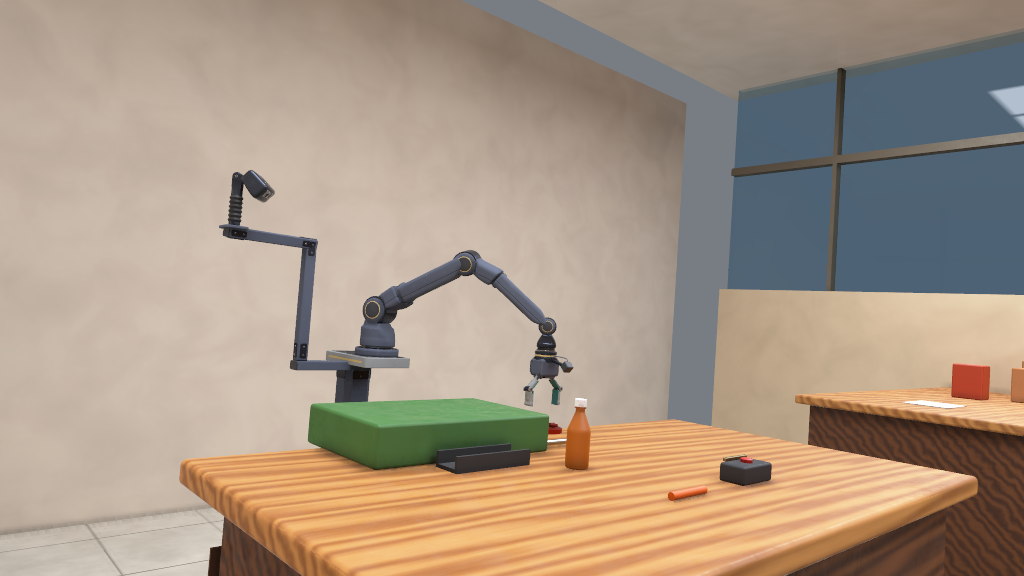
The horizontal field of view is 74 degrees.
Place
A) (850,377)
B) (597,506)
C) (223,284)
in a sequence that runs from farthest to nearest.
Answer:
(850,377) → (223,284) → (597,506)

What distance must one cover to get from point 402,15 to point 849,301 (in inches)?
147.15

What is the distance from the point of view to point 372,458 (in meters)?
1.330

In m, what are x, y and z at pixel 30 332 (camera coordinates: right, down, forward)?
(-2.200, 0.203, 3.103)

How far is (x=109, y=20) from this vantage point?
329.3 cm

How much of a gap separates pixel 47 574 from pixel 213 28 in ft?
8.826

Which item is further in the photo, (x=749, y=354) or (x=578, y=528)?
(x=749, y=354)

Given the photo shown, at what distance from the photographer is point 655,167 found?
6.215 m

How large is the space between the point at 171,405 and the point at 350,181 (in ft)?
5.301

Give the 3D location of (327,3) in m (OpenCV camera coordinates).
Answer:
(-1.099, -1.695, 4.046)

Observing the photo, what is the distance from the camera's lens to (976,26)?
14.381 feet

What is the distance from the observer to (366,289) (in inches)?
167.39

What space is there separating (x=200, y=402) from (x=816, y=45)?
4.647 m

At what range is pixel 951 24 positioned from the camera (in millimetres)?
4381

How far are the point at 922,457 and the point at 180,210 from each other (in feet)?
11.893

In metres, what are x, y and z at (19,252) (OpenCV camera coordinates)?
(-2.227, -0.161, 3.071)

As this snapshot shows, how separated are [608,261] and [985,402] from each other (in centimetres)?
296.0

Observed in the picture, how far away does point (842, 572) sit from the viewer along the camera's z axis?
1.294m

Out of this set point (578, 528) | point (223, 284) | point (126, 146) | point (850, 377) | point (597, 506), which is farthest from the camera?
point (850, 377)

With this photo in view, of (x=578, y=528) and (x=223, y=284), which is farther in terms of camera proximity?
(x=223, y=284)

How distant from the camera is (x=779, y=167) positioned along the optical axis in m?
5.507

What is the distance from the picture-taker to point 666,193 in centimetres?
633.4

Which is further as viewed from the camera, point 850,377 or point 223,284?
point 850,377
